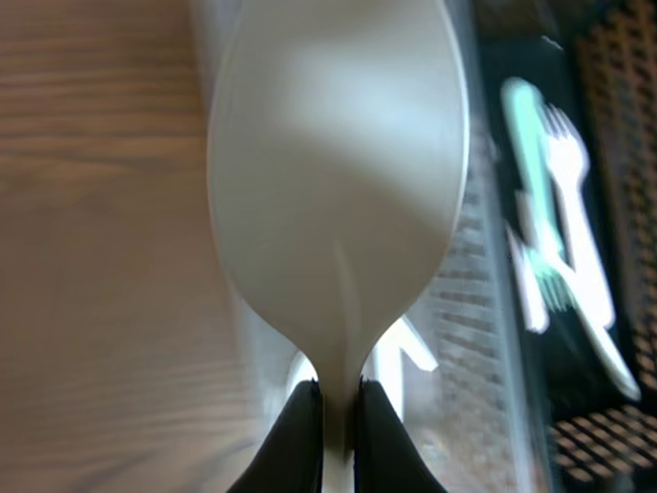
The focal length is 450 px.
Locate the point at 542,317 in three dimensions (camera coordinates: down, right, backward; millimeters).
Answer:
(49, 150, -307)

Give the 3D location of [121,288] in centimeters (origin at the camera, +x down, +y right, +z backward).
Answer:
(2.7, -13.3, -28.6)

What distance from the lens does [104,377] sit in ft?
0.927

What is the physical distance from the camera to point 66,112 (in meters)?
0.285

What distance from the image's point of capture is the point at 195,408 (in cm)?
28.8

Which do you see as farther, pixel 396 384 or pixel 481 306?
pixel 396 384

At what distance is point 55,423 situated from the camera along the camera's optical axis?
278 mm

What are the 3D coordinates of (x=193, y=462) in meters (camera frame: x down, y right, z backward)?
(0.140, -0.087, -0.287)

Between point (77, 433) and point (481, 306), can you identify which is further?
point (77, 433)

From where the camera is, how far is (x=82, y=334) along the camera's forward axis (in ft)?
0.925

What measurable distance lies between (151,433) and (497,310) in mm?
227

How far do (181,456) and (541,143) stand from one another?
320mm

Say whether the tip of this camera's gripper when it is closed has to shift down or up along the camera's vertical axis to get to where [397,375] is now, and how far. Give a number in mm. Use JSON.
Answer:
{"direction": "down", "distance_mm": 54}

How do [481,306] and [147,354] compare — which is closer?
[481,306]

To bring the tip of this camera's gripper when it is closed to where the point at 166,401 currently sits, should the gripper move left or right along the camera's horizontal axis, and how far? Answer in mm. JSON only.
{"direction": "left", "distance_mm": 105}

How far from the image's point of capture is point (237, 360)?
293 millimetres

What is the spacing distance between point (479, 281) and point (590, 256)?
0.116 meters

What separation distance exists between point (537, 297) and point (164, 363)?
0.254m

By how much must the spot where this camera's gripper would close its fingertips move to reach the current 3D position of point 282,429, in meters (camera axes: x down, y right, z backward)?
(-0.005, -0.007, 0.025)

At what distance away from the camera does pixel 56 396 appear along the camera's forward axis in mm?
279

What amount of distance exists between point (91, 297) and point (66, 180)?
7.7 cm

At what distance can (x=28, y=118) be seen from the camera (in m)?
0.282

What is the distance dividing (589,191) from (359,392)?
296 mm

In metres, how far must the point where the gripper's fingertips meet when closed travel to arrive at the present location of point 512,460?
0.201

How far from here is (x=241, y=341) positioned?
11.55 inches
